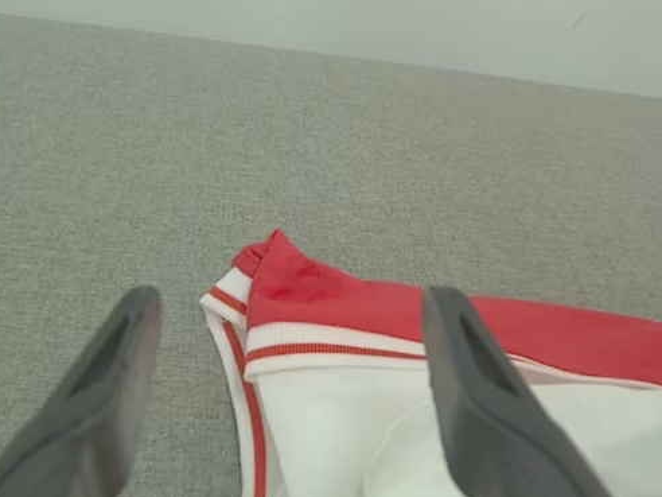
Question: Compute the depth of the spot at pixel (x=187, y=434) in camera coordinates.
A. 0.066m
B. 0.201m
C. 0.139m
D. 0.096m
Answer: B.

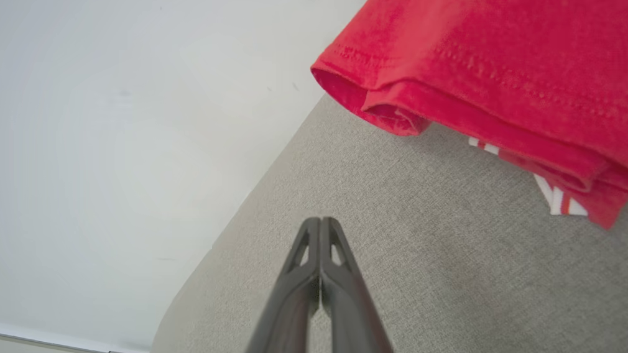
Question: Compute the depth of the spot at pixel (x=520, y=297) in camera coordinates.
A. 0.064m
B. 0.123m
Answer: B.

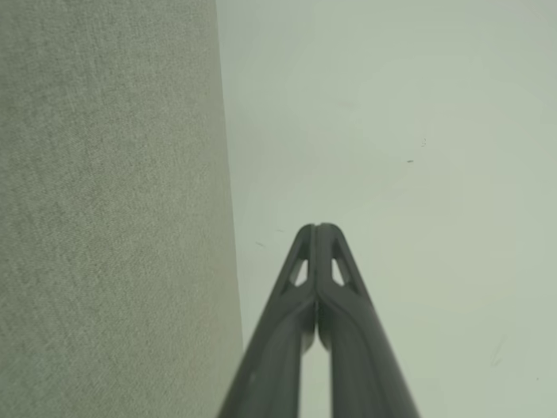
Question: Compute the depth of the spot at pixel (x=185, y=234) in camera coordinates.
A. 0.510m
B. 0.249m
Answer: B.

